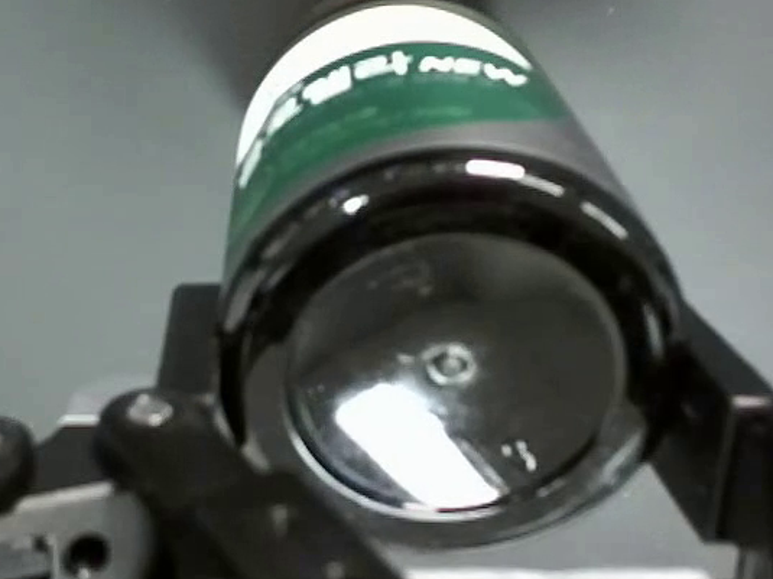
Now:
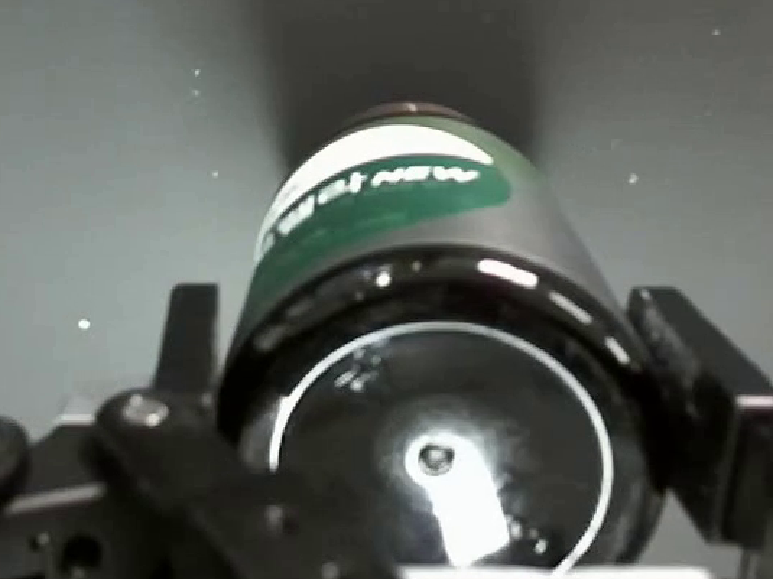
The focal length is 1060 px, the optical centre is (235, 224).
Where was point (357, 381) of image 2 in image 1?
moved
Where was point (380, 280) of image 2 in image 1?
moved
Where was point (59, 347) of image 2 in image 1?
out of view
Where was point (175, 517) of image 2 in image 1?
on the gripper
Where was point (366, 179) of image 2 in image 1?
moved
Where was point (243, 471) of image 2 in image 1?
on the gripper
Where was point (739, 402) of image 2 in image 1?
on the gripper
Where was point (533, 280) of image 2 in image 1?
moved
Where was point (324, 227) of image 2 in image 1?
moved
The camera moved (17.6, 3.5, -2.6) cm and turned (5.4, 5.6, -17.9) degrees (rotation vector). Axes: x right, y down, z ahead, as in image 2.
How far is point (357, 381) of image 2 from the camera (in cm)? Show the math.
In image 1: it moved, so can't triangulate
Depth ≈ 15.0 cm
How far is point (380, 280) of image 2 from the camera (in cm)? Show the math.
In image 1: it moved, so can't triangulate
Depth ≈ 14.8 cm
